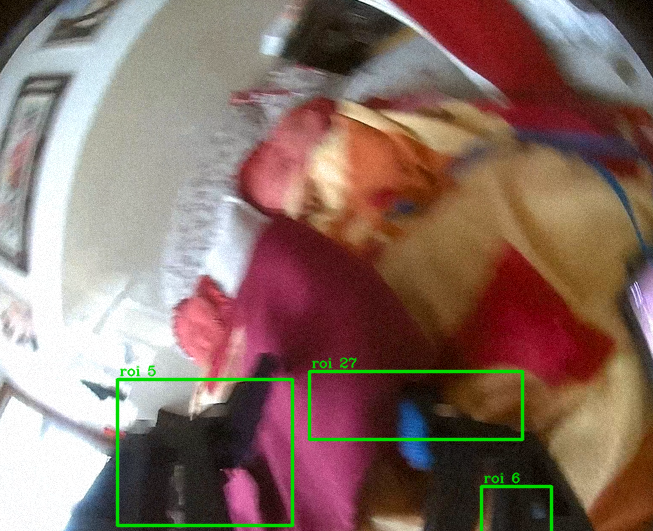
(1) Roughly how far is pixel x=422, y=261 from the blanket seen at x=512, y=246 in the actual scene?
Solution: 2.3 inches
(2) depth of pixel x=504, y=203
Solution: 4.4 inches
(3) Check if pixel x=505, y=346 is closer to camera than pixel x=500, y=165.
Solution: yep
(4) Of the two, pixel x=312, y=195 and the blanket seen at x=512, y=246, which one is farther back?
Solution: pixel x=312, y=195
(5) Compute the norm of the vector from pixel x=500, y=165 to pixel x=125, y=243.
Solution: 55.1 inches
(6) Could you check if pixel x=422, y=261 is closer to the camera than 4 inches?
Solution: nope
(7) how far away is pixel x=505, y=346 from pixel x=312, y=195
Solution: 15.2 inches
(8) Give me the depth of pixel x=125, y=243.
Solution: 39.8 inches
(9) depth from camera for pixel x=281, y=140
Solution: 29.2 inches
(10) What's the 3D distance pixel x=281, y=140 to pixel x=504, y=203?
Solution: 29.8 inches
